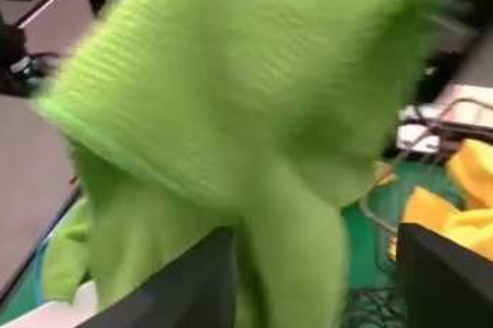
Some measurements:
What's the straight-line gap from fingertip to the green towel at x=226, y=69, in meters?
0.050 m
